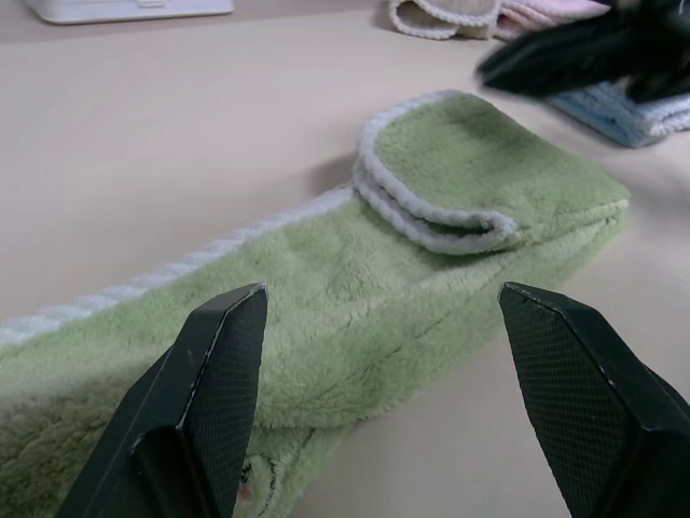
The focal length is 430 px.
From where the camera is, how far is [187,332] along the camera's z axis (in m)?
0.07

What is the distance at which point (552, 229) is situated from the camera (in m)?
0.18

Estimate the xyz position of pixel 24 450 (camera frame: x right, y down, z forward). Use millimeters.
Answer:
(-68, 40, 89)

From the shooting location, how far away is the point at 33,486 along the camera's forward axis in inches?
3.42

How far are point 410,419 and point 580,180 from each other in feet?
0.49

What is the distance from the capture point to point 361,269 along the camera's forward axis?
16.9 cm

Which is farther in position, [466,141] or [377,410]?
[466,141]

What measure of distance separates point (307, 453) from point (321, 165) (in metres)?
0.16

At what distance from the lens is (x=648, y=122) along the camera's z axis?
1.039ft

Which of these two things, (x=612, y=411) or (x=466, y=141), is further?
(x=466, y=141)

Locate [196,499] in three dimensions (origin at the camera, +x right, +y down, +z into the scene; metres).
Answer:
(-0.022, 0.035, 0.061)

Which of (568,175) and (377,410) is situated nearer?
(377,410)

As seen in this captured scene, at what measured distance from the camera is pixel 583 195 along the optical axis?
7.81 inches

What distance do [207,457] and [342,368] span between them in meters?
0.07

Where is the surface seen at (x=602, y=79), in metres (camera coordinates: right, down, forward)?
(0.114, -0.081, 0.187)

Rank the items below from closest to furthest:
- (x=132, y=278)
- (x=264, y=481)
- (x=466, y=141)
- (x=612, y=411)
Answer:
(x=612, y=411), (x=264, y=481), (x=132, y=278), (x=466, y=141)

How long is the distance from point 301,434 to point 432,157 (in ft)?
0.47

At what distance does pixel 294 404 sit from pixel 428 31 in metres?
0.48

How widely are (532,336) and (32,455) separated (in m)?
0.11

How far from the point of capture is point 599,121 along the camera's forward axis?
13.40 inches

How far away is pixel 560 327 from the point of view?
76 mm

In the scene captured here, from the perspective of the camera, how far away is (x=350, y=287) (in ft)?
0.53

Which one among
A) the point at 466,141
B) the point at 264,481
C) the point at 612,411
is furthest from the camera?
the point at 466,141
